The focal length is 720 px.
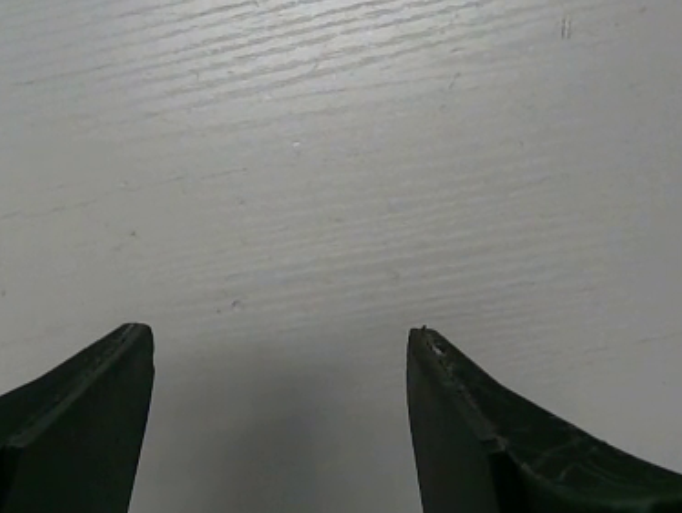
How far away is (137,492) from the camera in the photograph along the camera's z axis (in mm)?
252

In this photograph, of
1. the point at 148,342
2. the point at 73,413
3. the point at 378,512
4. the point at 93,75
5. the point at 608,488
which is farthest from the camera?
the point at 378,512

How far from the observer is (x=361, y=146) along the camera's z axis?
241 mm

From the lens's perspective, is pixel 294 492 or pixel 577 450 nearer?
pixel 577 450

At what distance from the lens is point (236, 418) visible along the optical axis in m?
0.250

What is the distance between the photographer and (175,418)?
24.9 cm

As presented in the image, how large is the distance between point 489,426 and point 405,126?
6.35 inches

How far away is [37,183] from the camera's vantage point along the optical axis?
237mm

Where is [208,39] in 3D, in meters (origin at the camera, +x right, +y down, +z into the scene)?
(-0.044, -0.072, 0.234)

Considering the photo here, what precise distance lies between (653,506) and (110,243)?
220mm

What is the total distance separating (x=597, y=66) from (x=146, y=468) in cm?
20.7

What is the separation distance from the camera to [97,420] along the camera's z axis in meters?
0.111

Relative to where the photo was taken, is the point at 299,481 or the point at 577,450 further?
the point at 299,481

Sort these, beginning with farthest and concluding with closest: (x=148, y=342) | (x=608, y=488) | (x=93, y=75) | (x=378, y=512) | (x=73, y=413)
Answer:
(x=378, y=512)
(x=93, y=75)
(x=148, y=342)
(x=73, y=413)
(x=608, y=488)

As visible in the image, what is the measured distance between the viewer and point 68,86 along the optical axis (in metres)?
0.234

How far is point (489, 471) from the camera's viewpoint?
81 millimetres

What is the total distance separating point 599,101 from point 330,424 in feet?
0.467

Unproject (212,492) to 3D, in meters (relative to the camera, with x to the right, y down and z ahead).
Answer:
(-0.046, 0.084, 0.253)

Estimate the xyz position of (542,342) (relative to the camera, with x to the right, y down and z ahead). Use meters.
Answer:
(0.069, 0.030, 0.251)

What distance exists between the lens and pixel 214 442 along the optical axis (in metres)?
0.251

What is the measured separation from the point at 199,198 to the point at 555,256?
0.402 feet

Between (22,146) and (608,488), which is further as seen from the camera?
(22,146)

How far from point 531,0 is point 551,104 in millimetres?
34
